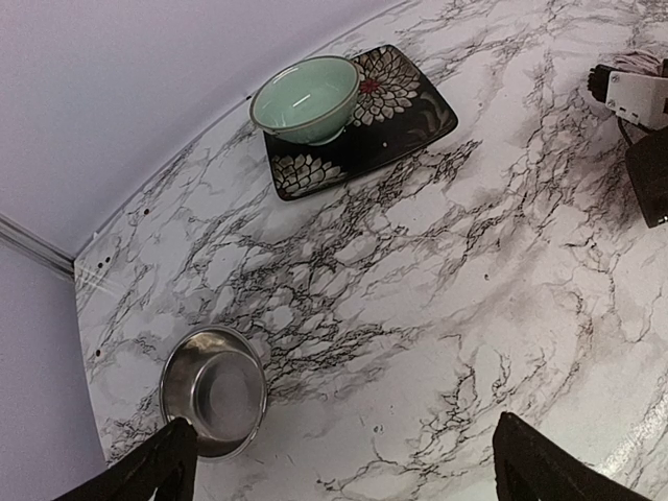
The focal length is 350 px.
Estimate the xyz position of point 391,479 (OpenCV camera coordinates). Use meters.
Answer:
(0.037, 0.163, 0.222)

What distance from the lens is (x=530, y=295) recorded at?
0.245 metres

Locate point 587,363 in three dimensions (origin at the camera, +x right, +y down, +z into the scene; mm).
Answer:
(181, 78, 208)

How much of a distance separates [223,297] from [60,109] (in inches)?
15.08

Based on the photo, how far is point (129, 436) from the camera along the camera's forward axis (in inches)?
12.20

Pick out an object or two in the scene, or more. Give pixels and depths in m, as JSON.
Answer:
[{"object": "steel bowl", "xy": [214, 390], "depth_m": 0.299}]

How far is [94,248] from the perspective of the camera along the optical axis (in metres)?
0.479

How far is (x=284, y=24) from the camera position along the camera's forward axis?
0.465m

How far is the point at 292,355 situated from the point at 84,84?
0.465 metres

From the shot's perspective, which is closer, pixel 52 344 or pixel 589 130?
pixel 589 130

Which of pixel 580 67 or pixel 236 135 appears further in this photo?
pixel 236 135

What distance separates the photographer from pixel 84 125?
0.403m

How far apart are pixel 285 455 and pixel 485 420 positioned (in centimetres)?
15.9

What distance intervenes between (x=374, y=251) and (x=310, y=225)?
0.241ft

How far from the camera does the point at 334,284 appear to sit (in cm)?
30.7

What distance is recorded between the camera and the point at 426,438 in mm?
228

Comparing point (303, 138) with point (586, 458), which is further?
point (303, 138)

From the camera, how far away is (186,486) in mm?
84
